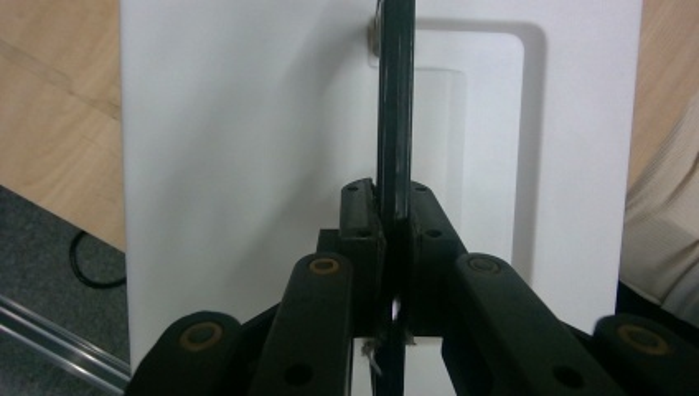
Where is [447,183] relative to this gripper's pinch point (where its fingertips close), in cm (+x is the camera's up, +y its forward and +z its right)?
(1.6, 9.0, 4.6)

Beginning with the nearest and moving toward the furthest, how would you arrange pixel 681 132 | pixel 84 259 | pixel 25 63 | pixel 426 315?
pixel 426 315 < pixel 25 63 < pixel 681 132 < pixel 84 259

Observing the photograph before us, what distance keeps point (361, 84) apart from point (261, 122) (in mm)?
59

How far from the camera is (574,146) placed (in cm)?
20.1

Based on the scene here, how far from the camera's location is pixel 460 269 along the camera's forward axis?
0.239 feet

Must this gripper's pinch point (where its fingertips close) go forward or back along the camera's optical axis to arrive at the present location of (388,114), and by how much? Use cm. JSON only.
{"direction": "back", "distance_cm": 2.5}

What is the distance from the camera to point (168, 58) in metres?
0.190

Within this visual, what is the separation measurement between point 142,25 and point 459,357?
0.214 metres

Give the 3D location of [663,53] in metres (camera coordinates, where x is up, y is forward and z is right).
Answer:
(0.097, 0.237, 0.209)

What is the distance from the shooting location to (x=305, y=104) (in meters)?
0.195

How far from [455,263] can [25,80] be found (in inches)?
11.50

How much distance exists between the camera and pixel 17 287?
90.5cm

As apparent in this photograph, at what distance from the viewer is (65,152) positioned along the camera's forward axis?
0.770ft

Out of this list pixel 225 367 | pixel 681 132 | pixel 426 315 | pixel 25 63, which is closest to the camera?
pixel 225 367

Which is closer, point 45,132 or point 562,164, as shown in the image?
point 562,164

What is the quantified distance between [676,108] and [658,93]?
1.7 cm

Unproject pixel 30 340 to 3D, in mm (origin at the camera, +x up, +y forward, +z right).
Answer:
(-352, 881, -790)

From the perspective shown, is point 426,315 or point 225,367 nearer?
point 225,367

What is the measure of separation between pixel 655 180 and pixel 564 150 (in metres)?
0.159

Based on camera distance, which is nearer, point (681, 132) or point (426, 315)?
point (426, 315)

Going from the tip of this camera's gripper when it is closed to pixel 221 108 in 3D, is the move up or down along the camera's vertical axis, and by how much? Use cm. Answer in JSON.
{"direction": "up", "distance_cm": 5.7}

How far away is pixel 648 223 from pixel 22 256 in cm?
123.8

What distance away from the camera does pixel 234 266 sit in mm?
204

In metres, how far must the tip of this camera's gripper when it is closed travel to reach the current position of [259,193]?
0.106

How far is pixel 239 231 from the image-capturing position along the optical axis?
0.202m

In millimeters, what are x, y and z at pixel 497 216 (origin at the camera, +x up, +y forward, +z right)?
(-11, 208, 86)

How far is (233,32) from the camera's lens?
0.190m
